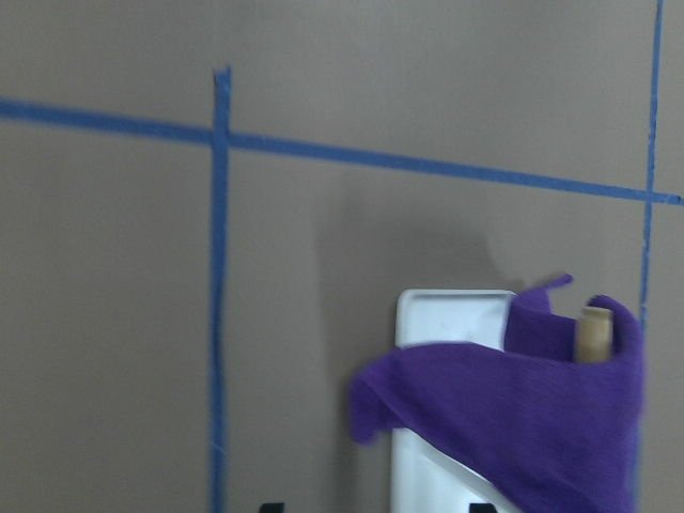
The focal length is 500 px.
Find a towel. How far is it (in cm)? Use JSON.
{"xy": [542, 422], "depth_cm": 28.5}
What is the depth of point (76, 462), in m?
0.27
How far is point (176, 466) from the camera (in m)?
0.29
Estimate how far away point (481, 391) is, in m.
0.30
